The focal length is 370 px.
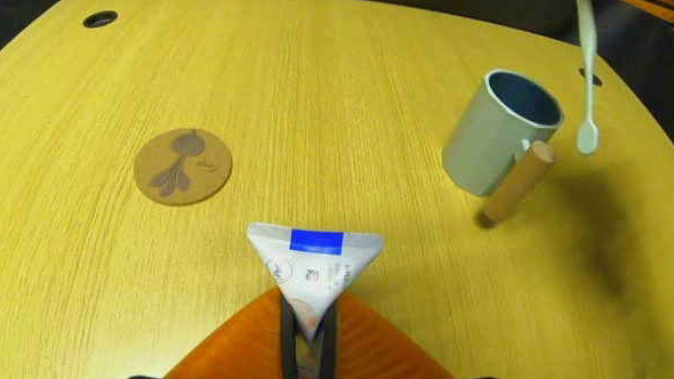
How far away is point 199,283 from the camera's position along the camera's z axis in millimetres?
221

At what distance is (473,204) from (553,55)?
50.6 cm

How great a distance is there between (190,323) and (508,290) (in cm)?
22.8

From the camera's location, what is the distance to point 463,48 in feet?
1.656

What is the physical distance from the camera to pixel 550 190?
1.111ft

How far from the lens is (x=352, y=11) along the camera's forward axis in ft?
1.704

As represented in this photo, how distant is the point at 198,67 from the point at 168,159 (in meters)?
0.149

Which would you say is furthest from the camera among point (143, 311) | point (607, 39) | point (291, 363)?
point (607, 39)

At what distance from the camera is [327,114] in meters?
0.344

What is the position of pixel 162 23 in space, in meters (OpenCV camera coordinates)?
(-0.236, -0.250, 0.406)

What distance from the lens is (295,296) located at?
12.9 cm

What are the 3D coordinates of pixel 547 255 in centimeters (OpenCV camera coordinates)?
(18.7, 7.2, 28.4)

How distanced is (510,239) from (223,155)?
0.835ft

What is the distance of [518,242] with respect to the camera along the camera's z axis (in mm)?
287

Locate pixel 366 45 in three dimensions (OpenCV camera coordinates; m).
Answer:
(0.042, -0.220, 0.457)

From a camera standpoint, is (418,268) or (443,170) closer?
(418,268)

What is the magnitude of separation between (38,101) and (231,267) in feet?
0.962

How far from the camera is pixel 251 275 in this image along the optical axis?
0.233 meters

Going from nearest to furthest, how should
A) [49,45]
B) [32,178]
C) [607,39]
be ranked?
[32,178] → [49,45] → [607,39]

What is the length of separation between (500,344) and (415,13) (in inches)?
22.86

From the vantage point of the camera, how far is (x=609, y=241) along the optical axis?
0.307m

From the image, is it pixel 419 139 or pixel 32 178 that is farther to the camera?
pixel 419 139

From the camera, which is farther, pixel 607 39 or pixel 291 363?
pixel 607 39
